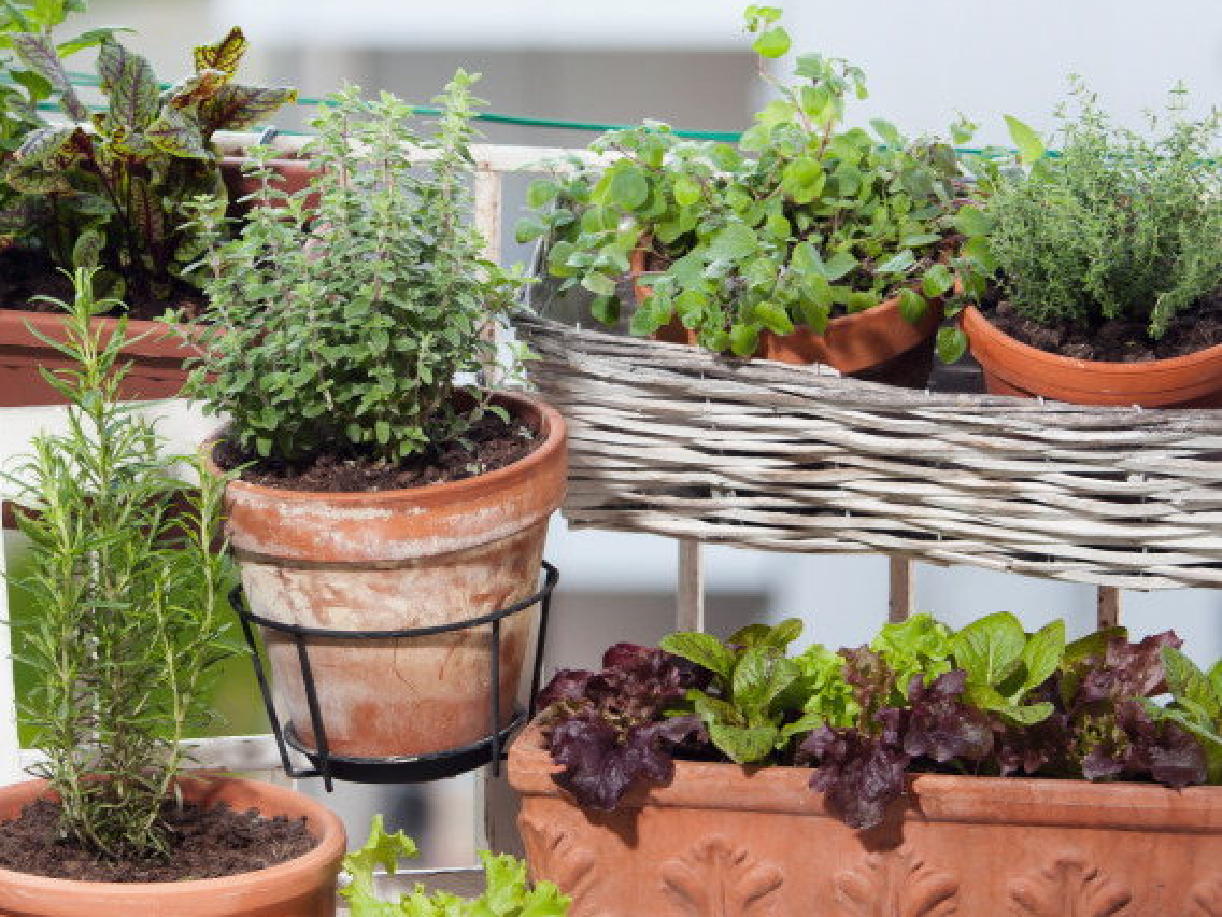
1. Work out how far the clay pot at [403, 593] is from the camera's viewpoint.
4.0 feet
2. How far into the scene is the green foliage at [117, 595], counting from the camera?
3.9 feet
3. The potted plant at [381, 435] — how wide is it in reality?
0.6 feet
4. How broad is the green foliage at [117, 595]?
0.3 feet
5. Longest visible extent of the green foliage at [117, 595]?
1.0 feet
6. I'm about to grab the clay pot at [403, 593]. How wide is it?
0.6 feet
